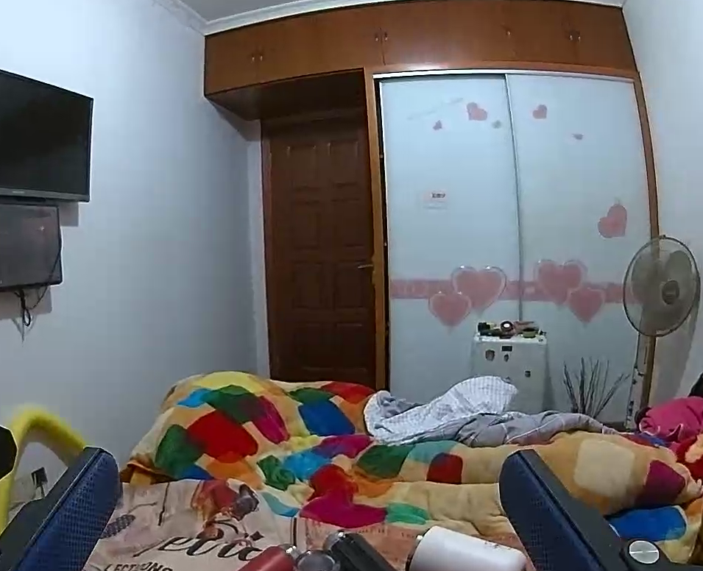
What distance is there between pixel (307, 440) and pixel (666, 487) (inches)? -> 35.7
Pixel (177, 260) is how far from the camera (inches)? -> 90.7
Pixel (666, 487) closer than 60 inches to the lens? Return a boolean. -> True
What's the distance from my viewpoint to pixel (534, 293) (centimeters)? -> 223.6
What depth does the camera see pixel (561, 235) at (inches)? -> 86.1
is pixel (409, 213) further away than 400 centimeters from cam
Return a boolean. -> False
